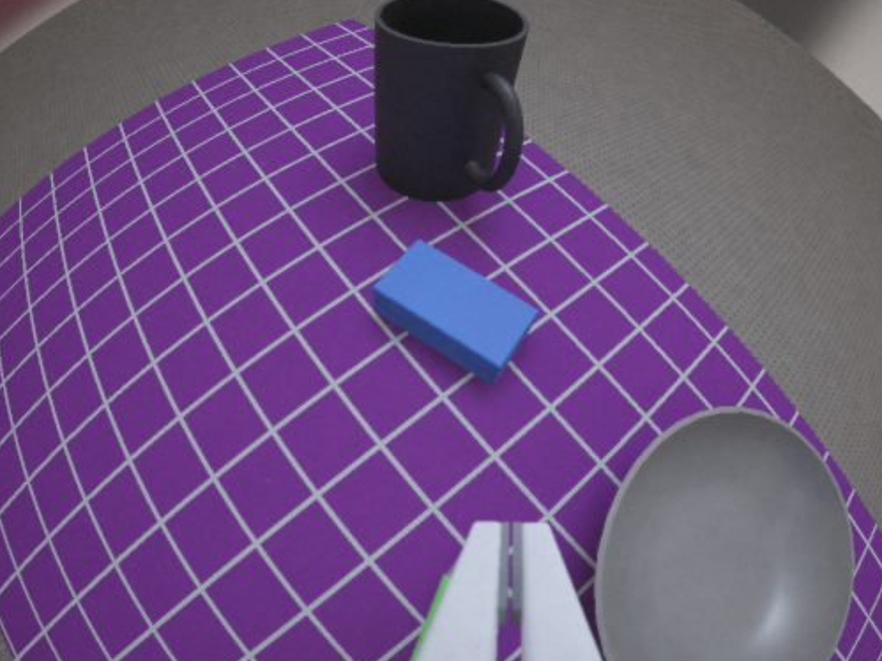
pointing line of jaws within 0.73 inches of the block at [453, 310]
No.

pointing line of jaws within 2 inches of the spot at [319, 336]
No.

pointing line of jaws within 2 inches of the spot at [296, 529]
No.

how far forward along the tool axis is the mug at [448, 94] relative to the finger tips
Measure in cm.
~14.8 centimeters.

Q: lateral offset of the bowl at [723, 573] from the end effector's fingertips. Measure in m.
Right by 0.120 meters.

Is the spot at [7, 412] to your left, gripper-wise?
Yes.

